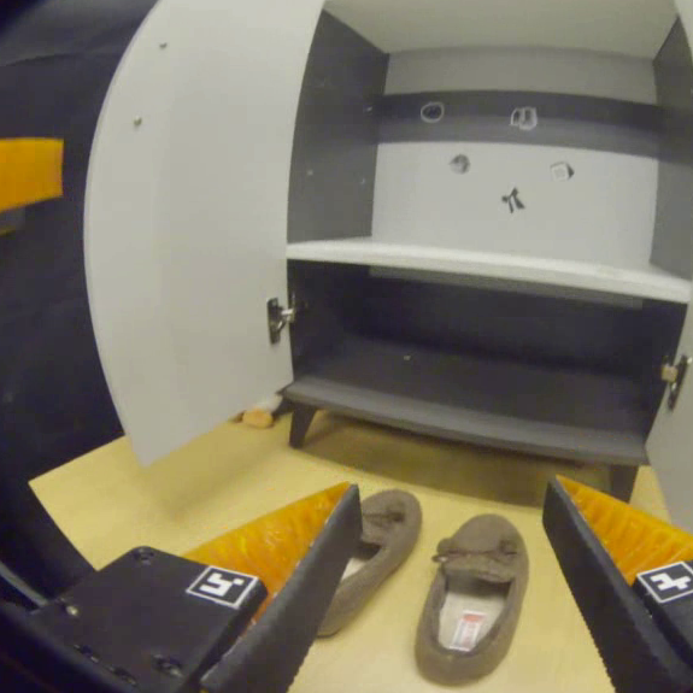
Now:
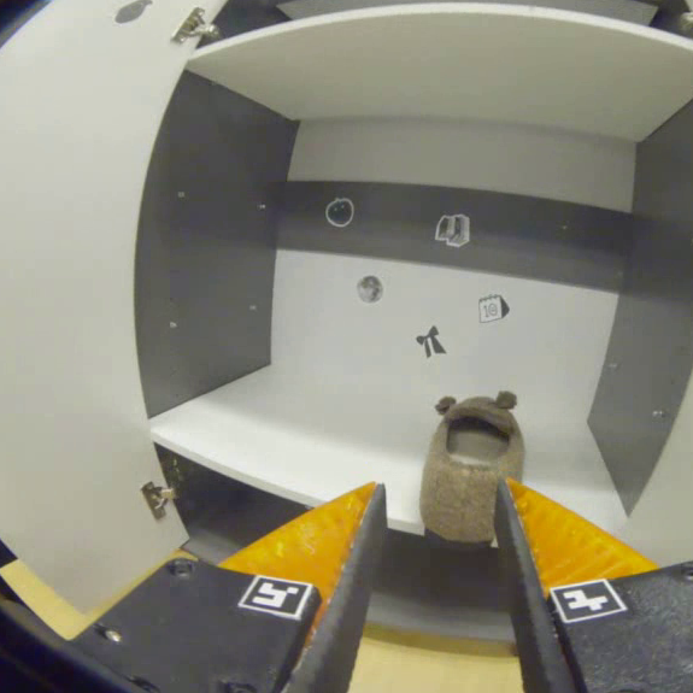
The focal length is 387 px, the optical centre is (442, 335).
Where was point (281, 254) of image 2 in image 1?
[382, 147]
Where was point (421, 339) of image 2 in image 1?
[505, 198]
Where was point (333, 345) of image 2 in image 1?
[430, 213]
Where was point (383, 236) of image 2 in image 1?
[469, 126]
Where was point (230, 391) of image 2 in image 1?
[344, 239]
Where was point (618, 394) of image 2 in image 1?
[667, 218]
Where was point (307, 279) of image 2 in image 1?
[406, 162]
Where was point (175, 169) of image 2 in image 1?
[317, 65]
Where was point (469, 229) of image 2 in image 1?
[536, 117]
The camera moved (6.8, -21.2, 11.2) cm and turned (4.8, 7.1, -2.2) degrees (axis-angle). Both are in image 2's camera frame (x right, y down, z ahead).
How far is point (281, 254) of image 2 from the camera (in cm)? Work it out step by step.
Same point in image 1: (382, 147)
Lens distortion: too large to triangulate
Estimated depth ≈ 54.3 cm
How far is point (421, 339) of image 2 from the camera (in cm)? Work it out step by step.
Same point in image 1: (505, 198)
Lens distortion: too large to triangulate
Estimated depth ≈ 53.3 cm
